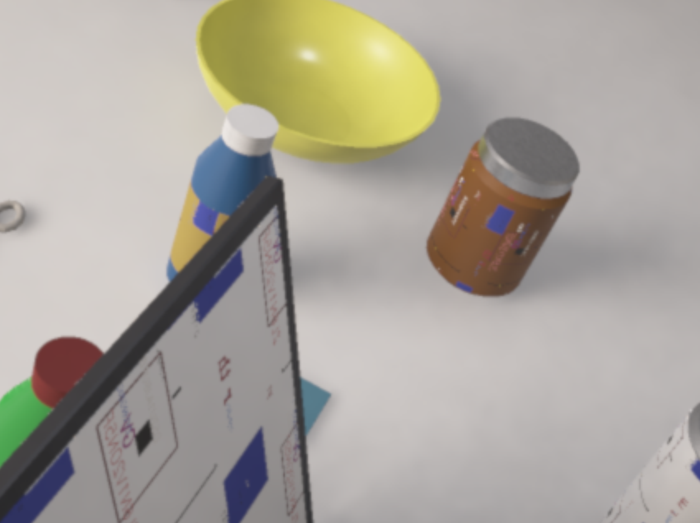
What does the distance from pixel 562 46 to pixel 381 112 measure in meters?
0.280

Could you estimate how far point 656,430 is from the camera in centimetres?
74.9

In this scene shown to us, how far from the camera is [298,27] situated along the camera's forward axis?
911mm

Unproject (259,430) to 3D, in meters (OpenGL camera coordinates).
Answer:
(-0.041, -0.076, -0.504)

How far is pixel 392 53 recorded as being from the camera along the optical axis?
2.972 ft

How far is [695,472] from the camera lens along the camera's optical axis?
575 mm

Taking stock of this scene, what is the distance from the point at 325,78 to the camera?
35.88 inches

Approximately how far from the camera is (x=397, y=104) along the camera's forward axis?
2.918 ft

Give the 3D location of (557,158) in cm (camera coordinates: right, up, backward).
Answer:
(13.6, 6.8, -73.8)

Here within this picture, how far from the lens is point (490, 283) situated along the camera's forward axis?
0.773 m

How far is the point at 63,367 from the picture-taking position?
0.461 m

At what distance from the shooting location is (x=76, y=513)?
373 millimetres

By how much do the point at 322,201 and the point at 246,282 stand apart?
35.5 centimetres

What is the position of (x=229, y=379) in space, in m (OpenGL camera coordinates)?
(-0.050, -0.049, -0.464)
